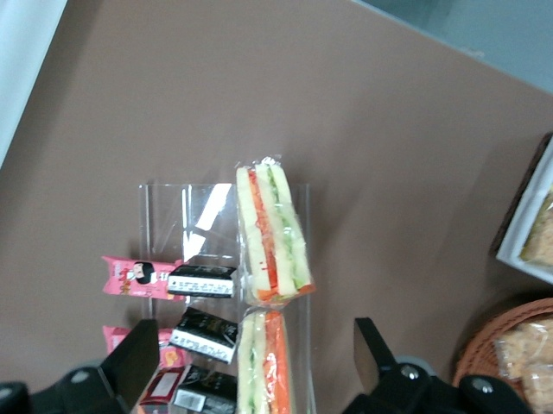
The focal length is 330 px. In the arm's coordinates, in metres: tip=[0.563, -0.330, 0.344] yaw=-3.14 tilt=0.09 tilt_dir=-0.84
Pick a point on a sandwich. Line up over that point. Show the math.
Sandwich: at (271, 238)
Going straight down, the gripper lands at: (277, 266)
Error right in the picture ≈ -0.006 m
Error up in the picture ≈ 0.020 m
Picture right, in the arm's axes = (cos(yaw), sin(yaw)) = (cos(-3.14), sin(-3.14)) = (-1.000, -0.002)
Picture up, in the arm's axes = (-sin(yaw), cos(yaw)) = (0.002, -1.000)
Move = error right × picture right + error up × picture up = -0.006 × (-1.000, -0.002) + 0.020 × (0.002, -1.000) = (0.006, -0.020) m
New position = tip + move = (0.563, -0.330) + (0.006, -0.020) = (0.569, -0.350) m
Distance to move = √(0.006² + (-0.020)²) = 0.021 m
Lined up before the move (within 0.02 m)? 0.021 ≥ 0.02, so no
